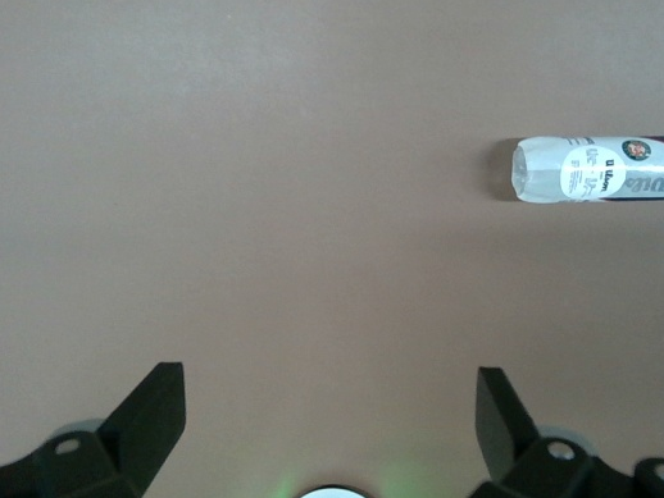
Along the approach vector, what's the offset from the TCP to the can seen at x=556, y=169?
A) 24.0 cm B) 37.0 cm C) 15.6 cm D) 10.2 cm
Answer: B
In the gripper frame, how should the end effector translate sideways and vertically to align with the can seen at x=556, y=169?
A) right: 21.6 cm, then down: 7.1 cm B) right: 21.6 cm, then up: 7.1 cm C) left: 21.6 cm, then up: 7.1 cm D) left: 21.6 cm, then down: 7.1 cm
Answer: B
